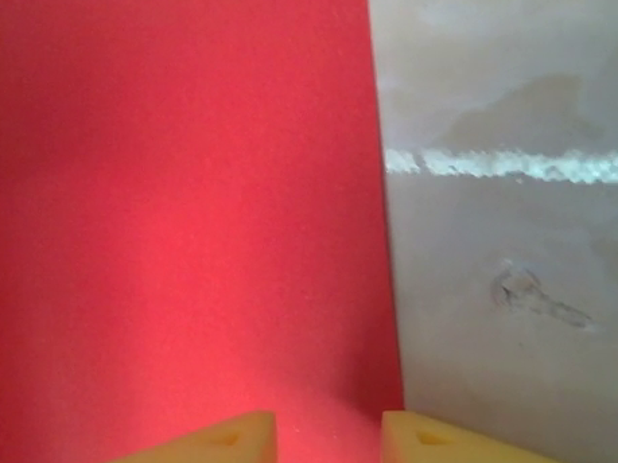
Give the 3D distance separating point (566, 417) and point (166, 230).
They're about 7.8cm apart.
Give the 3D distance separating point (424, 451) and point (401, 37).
They're about 6.2cm apart.
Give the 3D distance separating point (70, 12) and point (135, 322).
They're about 6.6cm apart.
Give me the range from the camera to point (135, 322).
That's 11.3cm.
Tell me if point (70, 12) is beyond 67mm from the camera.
yes
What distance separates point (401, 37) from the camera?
8.3cm, roughly.
